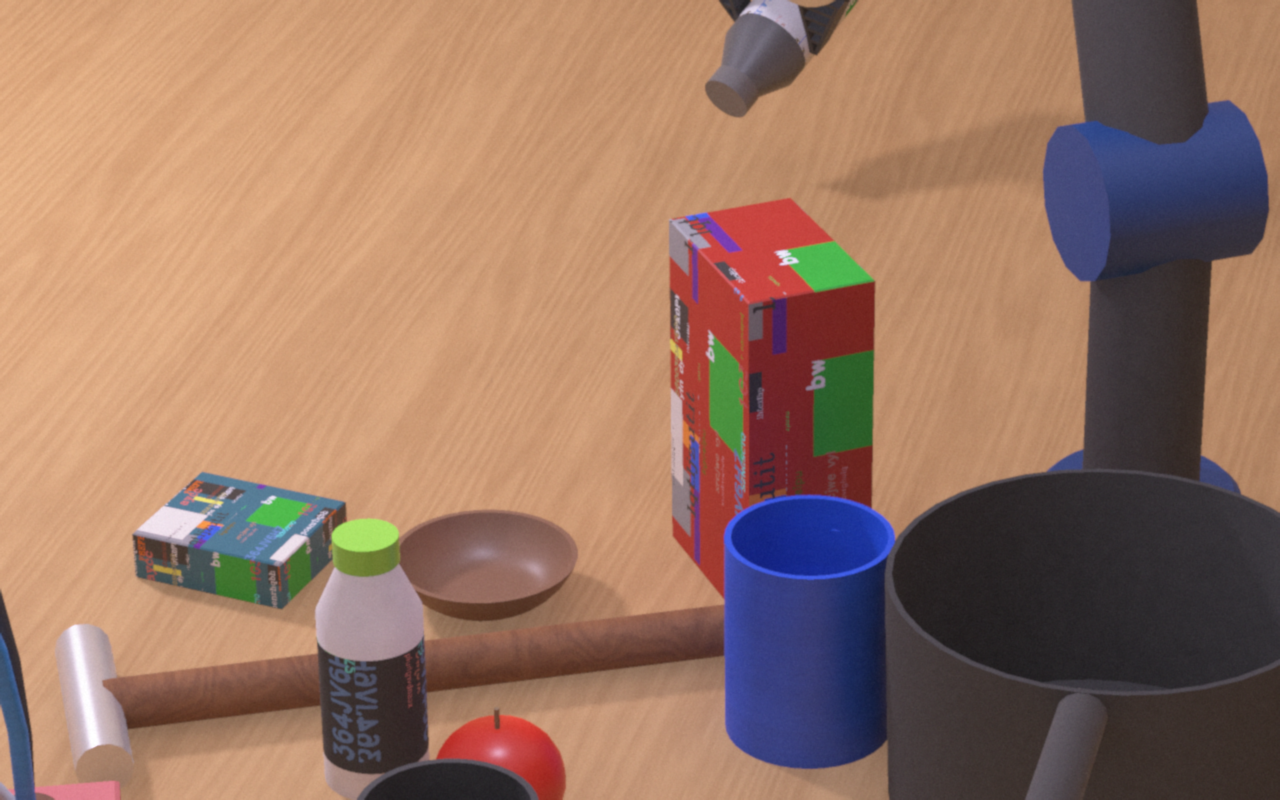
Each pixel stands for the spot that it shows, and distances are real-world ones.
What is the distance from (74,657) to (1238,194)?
595mm

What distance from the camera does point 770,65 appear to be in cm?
241.1

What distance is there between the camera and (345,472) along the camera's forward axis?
214.1 centimetres

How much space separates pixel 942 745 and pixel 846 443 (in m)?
0.232

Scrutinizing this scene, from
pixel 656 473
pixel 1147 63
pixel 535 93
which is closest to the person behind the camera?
pixel 1147 63

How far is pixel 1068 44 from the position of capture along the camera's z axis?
2.644m

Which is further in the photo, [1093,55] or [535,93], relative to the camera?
[535,93]

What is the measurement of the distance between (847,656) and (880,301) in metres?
0.489

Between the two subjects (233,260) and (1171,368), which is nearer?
(1171,368)

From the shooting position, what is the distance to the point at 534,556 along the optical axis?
2.040 metres

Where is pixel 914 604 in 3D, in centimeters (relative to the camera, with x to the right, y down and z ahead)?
(12.6, 9.4, 186.6)

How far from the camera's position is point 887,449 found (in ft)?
7.073

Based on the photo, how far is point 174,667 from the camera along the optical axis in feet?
6.459

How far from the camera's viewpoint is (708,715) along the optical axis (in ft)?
6.311

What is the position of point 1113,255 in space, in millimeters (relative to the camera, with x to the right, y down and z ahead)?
(225, -69, 1934)

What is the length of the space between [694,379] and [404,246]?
0.427m

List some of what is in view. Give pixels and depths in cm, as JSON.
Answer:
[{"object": "box", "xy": [238, 540], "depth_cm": 202.5}, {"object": "bottle", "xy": [760, 55], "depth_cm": 240.9}]

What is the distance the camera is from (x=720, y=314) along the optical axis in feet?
6.390
